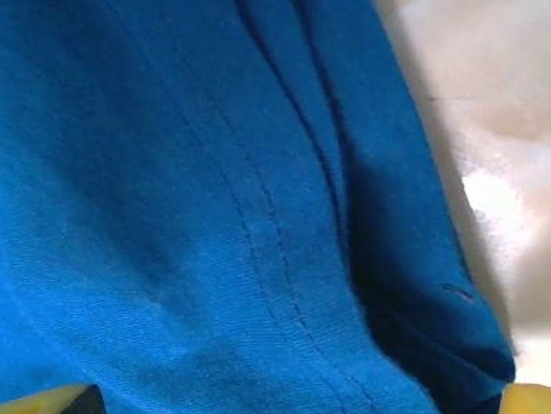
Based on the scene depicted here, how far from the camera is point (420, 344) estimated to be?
0.105 m

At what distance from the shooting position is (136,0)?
9.1 centimetres

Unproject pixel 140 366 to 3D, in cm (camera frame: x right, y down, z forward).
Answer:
(-2.7, 3.2, 11.4)

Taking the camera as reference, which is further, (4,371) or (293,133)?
(4,371)

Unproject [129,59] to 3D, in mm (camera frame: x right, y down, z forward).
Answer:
(-25, -25, 96)

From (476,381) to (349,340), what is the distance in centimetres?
2.7

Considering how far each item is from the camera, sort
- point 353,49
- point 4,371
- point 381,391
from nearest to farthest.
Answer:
point 353,49 → point 381,391 → point 4,371

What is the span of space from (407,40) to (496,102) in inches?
0.64

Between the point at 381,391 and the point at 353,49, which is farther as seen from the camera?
the point at 381,391

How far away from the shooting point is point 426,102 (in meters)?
0.087

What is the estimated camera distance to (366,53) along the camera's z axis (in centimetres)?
8.5

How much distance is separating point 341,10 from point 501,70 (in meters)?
0.025

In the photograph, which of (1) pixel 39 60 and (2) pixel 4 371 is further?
(2) pixel 4 371

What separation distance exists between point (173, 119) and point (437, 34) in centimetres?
4.5

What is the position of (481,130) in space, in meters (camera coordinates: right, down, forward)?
(0.032, -0.012, 0.086)

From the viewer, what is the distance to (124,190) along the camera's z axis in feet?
0.342

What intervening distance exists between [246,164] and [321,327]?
0.033 m

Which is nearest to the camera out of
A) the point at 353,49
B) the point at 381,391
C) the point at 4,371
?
the point at 353,49

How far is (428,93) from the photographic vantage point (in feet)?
0.282

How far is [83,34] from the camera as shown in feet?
0.316

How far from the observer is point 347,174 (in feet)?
0.312

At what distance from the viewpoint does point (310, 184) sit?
9.4 centimetres
